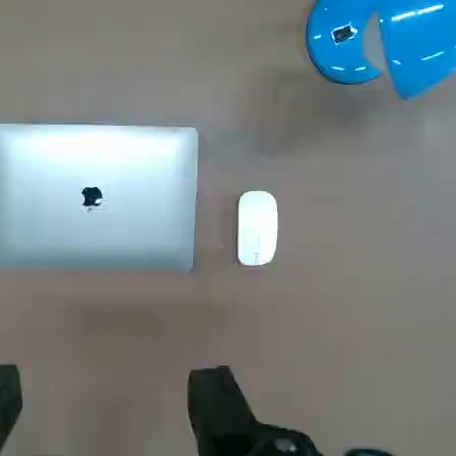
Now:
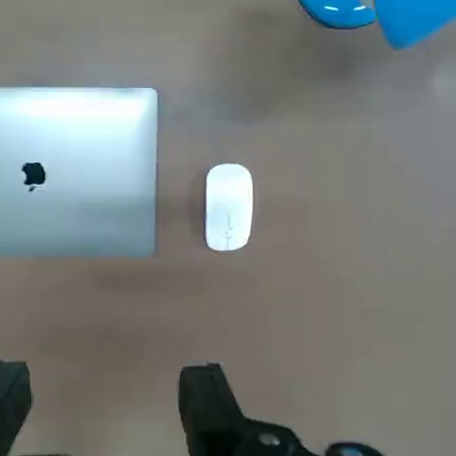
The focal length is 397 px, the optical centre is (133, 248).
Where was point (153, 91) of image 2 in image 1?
[195, 130]
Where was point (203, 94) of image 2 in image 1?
[236, 134]
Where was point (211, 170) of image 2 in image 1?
[242, 196]
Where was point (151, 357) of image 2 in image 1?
[187, 363]
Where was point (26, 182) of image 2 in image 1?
[84, 204]
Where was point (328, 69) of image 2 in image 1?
[338, 115]
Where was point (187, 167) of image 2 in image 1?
[222, 193]
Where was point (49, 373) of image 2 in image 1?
[94, 379]
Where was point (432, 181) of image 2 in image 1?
[428, 208]
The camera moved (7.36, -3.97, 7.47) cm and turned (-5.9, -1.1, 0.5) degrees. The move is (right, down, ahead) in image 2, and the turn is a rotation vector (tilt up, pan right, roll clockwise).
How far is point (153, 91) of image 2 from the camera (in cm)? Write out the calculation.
Match in image 1: (195, 130)
Lens distortion: small
With the camera's turn undone = (195, 130) rotated by (5.9, 1.1, -0.5) degrees = (204, 83)
Parallax in x = 204 − 153 = 51 px
Pixels from centre = 204 − 133 = 71 px
Depth = (focal length × move right − pixels from centre × move ahead) ÷ parallax = (397 × 7.36 − 71 × 7.47) ÷ 51 = (2921.92 − 530.37) ÷ 51 = 2391.55 ÷ 51 = 46.9 cm
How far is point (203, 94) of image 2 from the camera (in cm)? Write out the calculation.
Match in image 1: (236, 134)
Lens distortion: small
With the camera's turn undone = (236, 134) rotated by (5.9, 1.1, -0.5) degrees = (247, 87)
Parallax in x = 247 − 203 = 44 px
Pixels from centre = 247 − 133 = 114 px
Depth = (focal length × move right − pixels from centre × move ahead) ÷ parallax = (397 × 7.36 − 114 × 7.47) ÷ 44 = (2921.92 − 851.58) ÷ 44 = 2070.34 ÷ 44 = 47.1 cm
